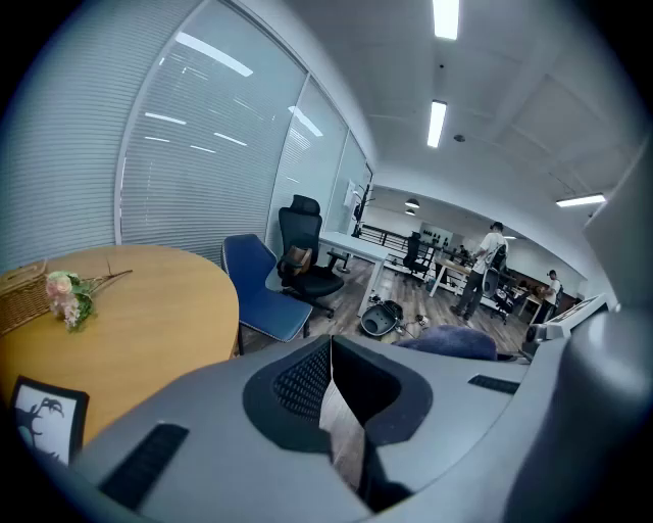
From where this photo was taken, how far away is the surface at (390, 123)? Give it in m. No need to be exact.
2.5 m.
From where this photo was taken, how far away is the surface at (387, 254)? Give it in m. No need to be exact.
1.6 m.
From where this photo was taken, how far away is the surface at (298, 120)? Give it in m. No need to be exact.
1.1 m.
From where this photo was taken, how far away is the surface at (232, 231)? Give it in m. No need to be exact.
1.0 m.
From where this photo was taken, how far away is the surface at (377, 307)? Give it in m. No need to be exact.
1.6 m.
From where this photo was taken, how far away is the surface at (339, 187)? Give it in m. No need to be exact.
2.2 m.
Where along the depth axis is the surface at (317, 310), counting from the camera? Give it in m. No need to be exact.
1.6 m.
